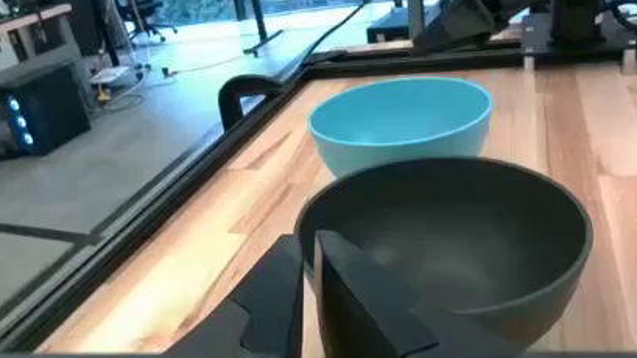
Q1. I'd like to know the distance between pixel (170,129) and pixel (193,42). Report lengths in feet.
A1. 5.6

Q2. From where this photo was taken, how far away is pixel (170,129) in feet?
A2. 10.3

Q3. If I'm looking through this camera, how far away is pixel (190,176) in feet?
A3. 1.7

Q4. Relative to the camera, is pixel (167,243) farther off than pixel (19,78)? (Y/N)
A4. N

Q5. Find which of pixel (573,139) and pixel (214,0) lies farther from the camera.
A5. pixel (214,0)

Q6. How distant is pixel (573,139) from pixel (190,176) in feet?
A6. 1.2

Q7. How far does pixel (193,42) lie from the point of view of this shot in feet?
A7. 14.9

